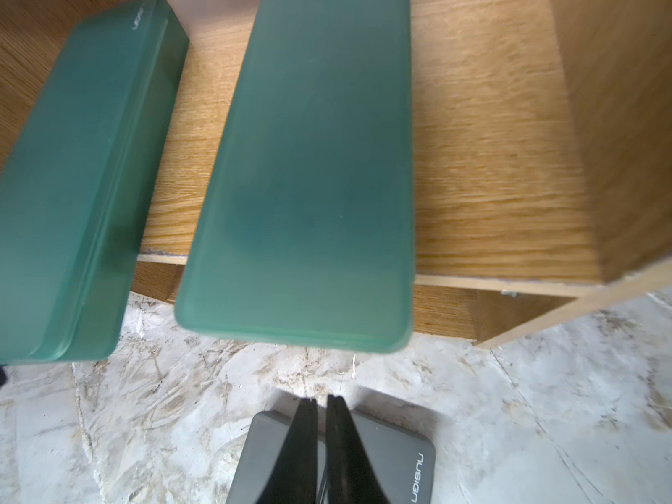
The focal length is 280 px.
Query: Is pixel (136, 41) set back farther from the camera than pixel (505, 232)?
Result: Yes
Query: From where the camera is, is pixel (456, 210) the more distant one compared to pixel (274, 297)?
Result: Yes
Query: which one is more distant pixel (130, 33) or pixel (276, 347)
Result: Pixel (276, 347)
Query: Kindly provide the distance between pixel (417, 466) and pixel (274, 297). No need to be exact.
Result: 7 inches
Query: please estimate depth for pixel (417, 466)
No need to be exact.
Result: 8 inches
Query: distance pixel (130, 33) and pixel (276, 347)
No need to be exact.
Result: 9 inches
